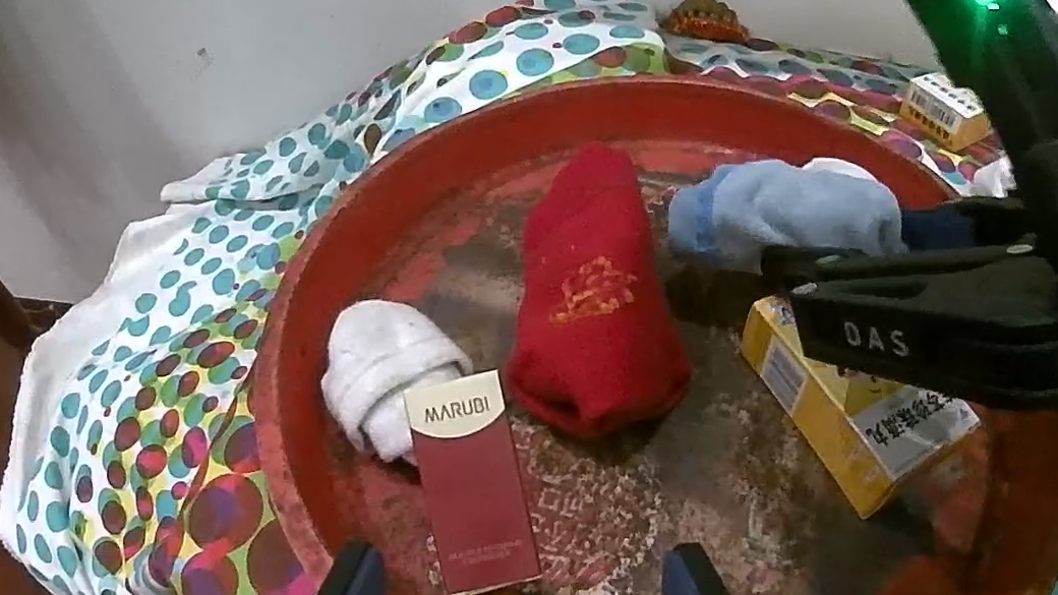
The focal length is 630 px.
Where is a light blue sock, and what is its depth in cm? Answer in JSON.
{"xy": [787, 209], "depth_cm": 19.2}
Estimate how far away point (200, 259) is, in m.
0.541
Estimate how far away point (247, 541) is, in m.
0.212
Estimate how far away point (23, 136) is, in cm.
68.7
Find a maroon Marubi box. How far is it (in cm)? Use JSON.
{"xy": [477, 488], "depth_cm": 17.4}
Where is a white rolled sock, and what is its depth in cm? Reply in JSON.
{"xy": [380, 366], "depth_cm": 21.0}
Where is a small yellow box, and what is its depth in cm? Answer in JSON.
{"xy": [945, 107], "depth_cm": 30.6}
